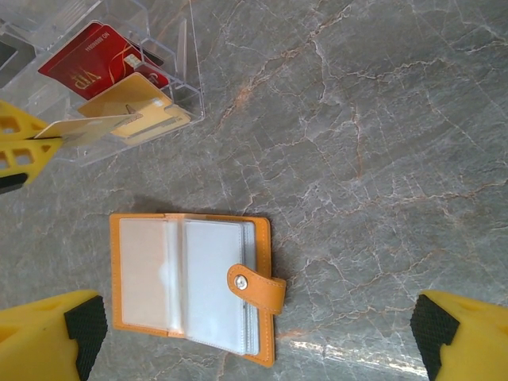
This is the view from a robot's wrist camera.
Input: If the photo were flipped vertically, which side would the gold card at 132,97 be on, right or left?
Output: left
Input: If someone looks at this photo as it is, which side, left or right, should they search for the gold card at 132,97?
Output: left
